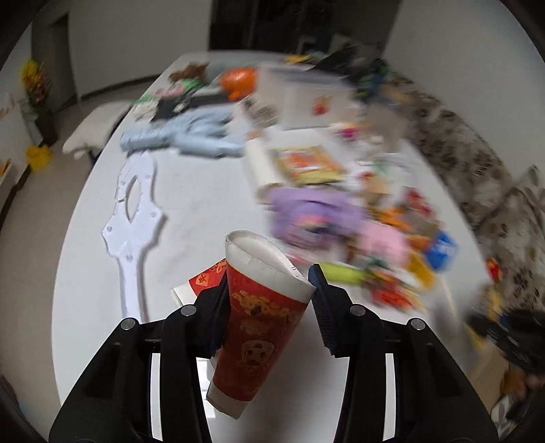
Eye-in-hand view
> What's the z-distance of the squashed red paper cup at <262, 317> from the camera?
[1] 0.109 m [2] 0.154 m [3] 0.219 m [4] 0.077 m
4
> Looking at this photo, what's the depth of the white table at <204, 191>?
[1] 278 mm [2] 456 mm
1
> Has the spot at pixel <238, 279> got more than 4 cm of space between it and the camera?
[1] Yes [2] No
1
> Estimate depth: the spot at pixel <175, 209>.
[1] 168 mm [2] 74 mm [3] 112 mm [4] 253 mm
4
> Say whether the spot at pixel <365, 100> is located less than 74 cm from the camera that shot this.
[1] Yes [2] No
1
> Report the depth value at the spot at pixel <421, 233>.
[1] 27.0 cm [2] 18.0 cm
1
